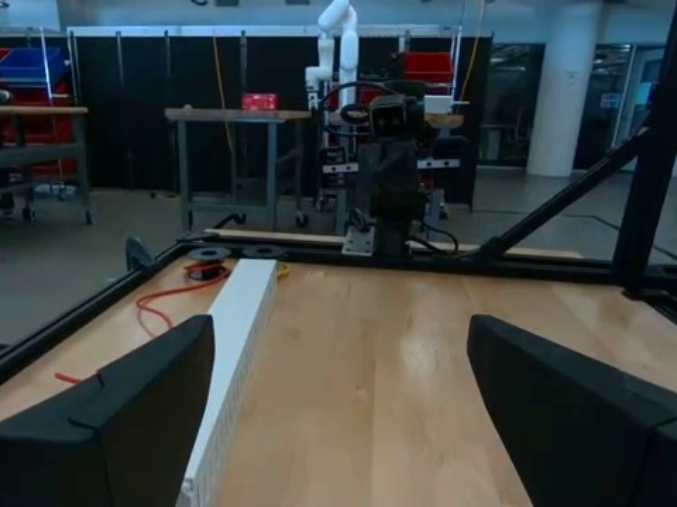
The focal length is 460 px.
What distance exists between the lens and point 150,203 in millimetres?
4330

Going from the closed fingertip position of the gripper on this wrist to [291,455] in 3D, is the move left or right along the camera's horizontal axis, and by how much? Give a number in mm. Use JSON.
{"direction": "left", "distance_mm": 39}

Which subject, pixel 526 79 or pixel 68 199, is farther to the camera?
pixel 526 79

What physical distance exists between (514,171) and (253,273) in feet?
17.69

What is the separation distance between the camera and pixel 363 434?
0.37 meters

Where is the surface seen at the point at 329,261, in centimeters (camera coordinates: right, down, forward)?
(-1.7, 1.3, 76.6)

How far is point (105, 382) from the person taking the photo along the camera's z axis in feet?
0.23

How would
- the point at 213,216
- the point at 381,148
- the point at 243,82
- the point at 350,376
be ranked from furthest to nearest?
the point at 243,82 > the point at 213,216 > the point at 381,148 > the point at 350,376

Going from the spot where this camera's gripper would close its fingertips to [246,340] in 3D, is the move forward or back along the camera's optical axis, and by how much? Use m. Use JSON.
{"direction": "forward", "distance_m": 0.300}

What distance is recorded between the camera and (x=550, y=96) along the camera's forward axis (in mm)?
4937

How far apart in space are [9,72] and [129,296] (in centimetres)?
465.5

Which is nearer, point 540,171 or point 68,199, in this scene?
point 68,199

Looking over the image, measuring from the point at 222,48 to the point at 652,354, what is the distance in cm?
428.9

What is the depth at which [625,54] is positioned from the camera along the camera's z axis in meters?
4.93

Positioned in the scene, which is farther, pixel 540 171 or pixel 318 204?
pixel 540 171

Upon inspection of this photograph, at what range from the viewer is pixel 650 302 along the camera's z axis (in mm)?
683

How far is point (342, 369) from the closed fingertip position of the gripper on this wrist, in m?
0.37

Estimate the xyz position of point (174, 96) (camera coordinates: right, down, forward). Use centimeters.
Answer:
(-159.1, -151.8, 430.8)

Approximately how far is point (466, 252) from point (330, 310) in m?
0.29

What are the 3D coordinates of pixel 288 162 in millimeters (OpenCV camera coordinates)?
(-387, -689, 3459)

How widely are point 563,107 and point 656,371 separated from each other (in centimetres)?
515.6

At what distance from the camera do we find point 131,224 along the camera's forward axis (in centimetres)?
361.1

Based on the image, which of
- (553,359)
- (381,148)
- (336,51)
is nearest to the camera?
(553,359)

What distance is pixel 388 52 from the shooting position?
3873mm

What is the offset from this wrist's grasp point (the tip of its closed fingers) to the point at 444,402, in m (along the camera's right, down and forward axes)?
(0.094, 0.116, 0.314)

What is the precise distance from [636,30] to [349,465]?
597.3 centimetres

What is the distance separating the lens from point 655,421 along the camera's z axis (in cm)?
6.3
